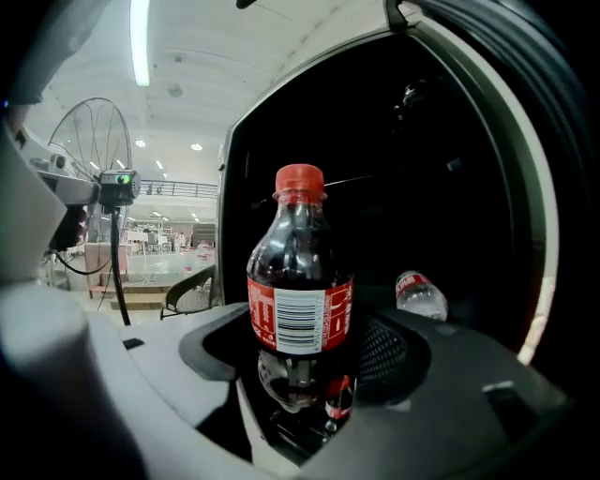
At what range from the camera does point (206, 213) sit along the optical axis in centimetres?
736.7

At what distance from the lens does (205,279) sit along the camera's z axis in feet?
2.37

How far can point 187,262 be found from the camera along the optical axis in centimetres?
170.1

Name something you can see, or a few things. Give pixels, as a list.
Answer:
- soda bottle [301, 291]

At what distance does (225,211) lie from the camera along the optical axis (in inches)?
8.88

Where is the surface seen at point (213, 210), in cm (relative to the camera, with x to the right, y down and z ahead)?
(-528.6, -145.6, 748.5)

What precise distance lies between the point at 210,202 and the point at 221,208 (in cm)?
924.9

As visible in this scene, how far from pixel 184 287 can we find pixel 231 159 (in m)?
0.80

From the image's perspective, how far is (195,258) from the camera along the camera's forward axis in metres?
1.73

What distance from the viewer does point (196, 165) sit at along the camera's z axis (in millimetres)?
5906

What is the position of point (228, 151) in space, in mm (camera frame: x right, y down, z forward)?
(-140, -158, 226)

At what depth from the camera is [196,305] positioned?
0.77m

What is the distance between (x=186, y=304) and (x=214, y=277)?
0.982ft

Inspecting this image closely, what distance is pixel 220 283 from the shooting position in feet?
0.72

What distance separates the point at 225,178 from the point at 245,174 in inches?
1.53
